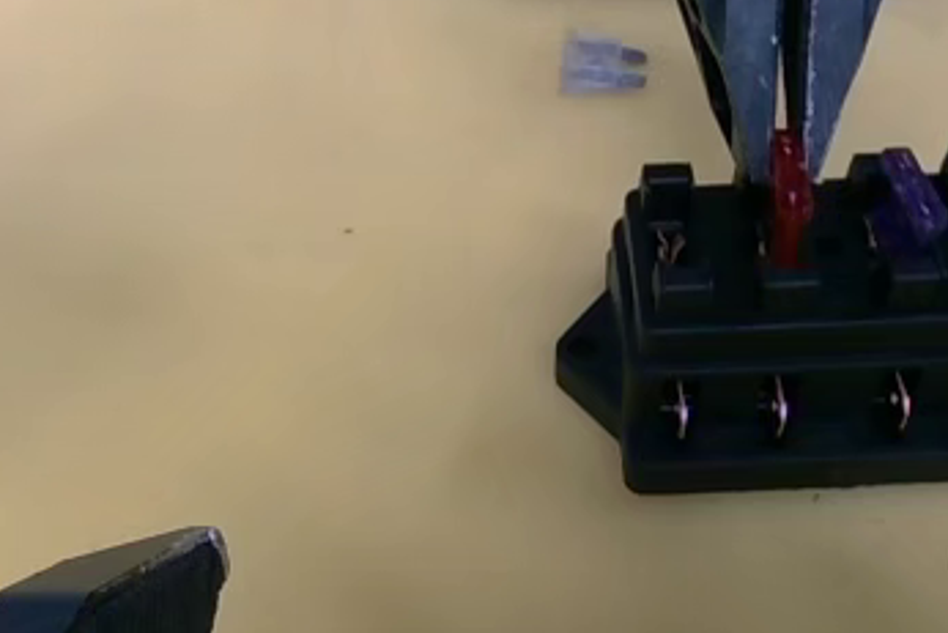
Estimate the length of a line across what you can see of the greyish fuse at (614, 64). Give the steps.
True size ≈ 1.7 cm
Edge pixels: (563, 64), (645, 64)
Size in the image = 645 − 563 = 82 px
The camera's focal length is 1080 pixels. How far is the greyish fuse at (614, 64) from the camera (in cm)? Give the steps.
Distance from the camera = focal length × true size / size in the image = 1080 × 1.7 / 82 = 22.4 cm
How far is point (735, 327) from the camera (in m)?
0.148
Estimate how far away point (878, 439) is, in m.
0.158
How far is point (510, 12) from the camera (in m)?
0.241
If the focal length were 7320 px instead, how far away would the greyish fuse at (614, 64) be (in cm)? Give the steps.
Distance from the camera = focal length × true size / size in the image = 7320 × 1.7 / 82 = 151.8 cm
